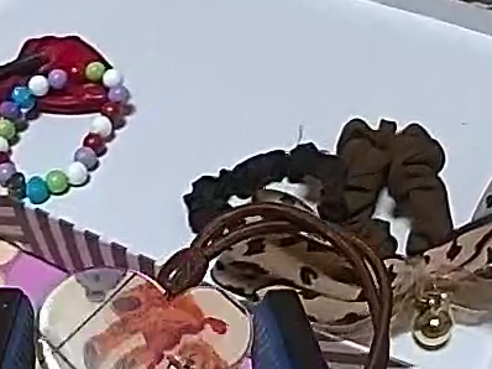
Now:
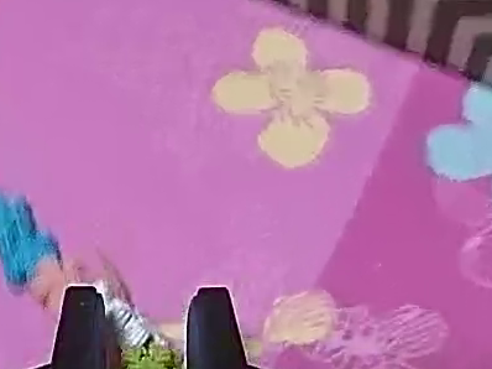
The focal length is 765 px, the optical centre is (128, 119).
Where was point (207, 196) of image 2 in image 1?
out of view
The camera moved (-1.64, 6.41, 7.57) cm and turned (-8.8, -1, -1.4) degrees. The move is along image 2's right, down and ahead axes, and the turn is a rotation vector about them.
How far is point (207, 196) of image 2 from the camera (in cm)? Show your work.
Match in image 1: out of view, so can't triangulate
Depth by eye ≈ 16.5 cm
